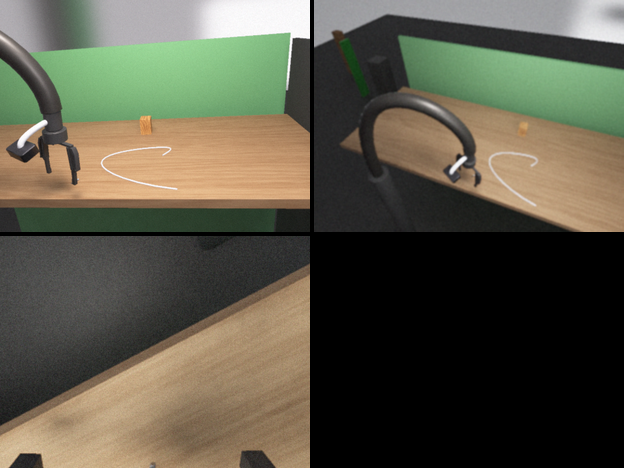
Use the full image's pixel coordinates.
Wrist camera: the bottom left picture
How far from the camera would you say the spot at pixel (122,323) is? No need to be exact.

About 108 centimeters

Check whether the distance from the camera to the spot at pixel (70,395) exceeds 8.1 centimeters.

Yes

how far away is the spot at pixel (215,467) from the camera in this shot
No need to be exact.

About 17 centimeters

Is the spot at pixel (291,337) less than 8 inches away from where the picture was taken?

Yes

